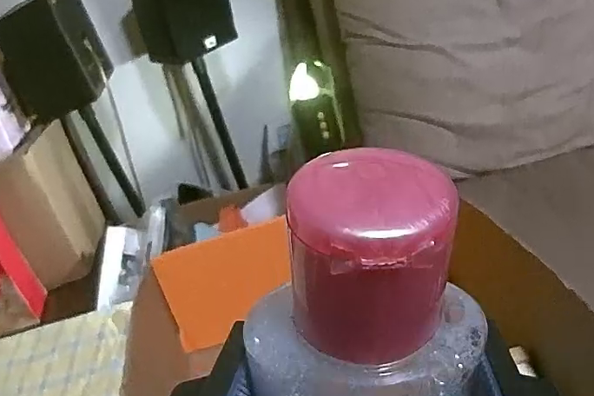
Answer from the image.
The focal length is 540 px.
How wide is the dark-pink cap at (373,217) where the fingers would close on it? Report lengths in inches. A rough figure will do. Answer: Approx. 1 inch.
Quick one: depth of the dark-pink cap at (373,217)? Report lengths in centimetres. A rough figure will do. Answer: Approx. 7 centimetres.
